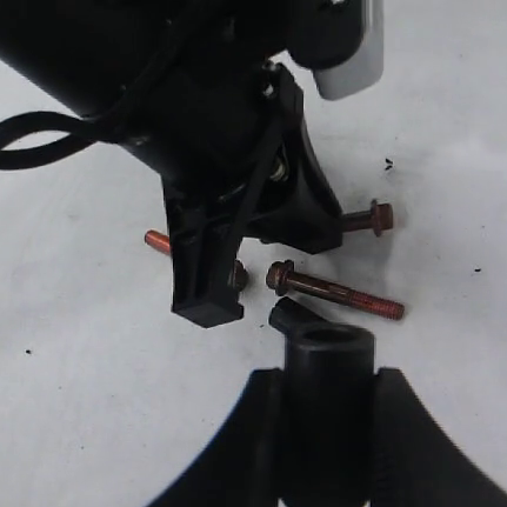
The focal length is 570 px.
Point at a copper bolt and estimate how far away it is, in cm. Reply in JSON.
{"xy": [281, 279], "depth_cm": 30.5}
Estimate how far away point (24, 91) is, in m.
0.427
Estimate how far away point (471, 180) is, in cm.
31.3
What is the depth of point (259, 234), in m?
0.272
